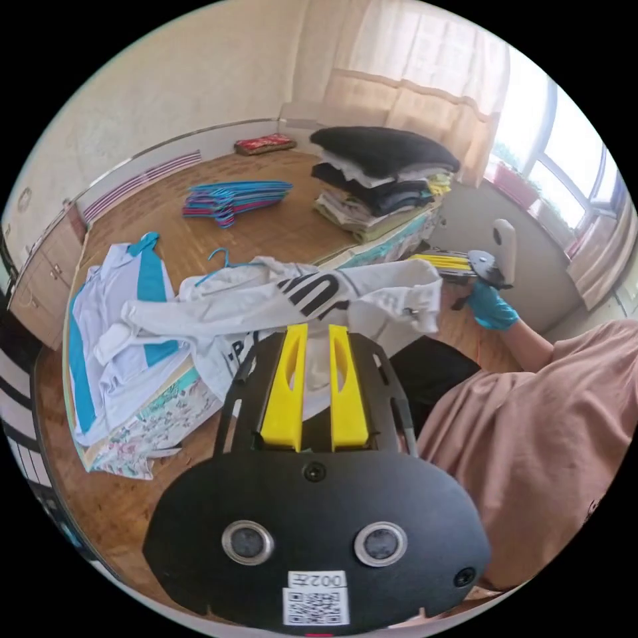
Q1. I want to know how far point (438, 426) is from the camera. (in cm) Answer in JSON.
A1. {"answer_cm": 22.7}

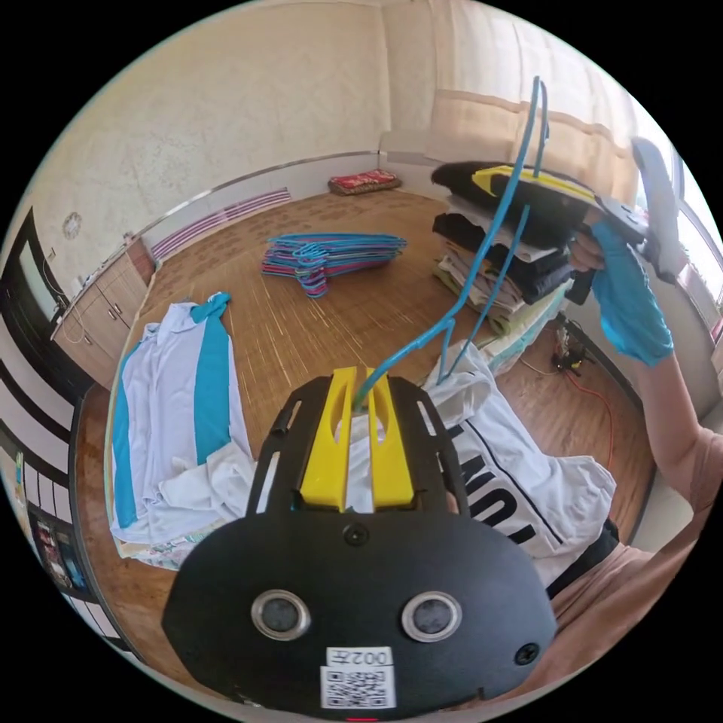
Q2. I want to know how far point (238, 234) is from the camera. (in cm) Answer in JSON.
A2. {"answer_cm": 109.1}

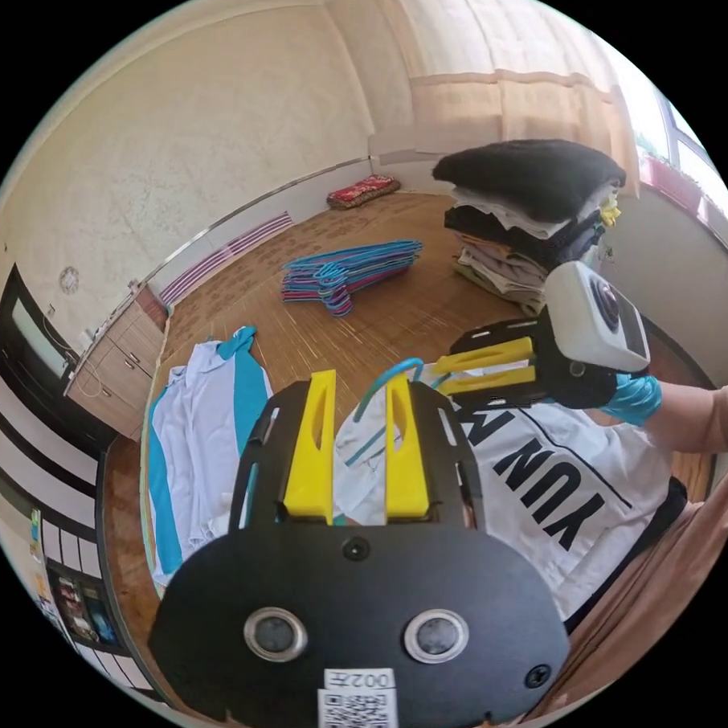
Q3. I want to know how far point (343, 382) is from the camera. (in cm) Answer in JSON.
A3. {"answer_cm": 47.0}

